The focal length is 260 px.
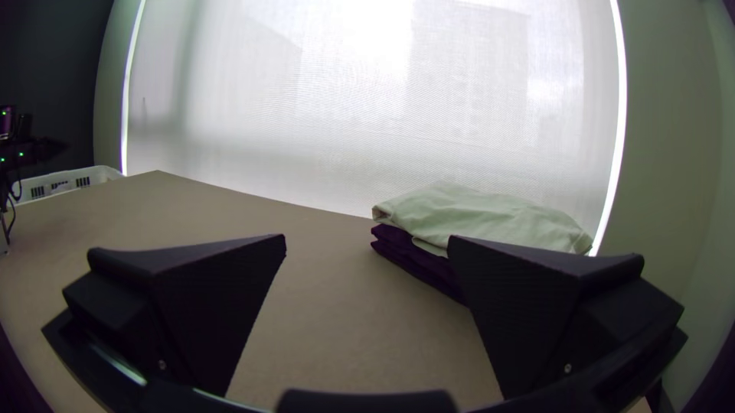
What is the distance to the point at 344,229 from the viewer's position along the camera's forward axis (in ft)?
1.66

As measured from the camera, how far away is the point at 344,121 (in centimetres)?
62.6

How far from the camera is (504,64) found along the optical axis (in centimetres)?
52.6

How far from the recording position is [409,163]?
612 millimetres

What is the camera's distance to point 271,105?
0.66m

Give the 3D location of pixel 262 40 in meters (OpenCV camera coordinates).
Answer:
(-0.300, -0.383, 0.631)

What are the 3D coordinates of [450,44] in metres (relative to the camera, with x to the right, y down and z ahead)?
(0.194, -0.307, 0.544)

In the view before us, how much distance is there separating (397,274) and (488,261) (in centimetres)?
31.1

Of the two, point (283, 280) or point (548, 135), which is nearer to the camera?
point (283, 280)

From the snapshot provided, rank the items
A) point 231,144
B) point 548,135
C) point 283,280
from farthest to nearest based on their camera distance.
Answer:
point 231,144, point 548,135, point 283,280

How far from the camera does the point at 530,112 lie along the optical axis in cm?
53.3

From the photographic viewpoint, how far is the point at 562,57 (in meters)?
0.48

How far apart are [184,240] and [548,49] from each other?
0.88 meters

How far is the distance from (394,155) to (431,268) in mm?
334

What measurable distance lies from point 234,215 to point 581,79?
2.956ft

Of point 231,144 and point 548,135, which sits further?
point 231,144

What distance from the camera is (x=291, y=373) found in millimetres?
173
